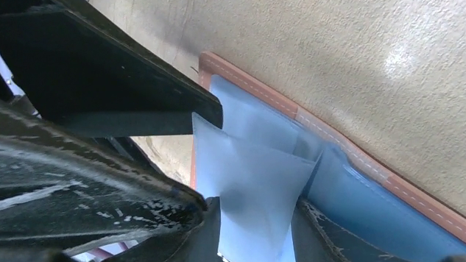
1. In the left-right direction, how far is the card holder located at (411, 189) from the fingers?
2.1 inches right to line up with the card holder located at (411, 189).
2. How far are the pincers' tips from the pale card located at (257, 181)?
Close to 0.9 inches.
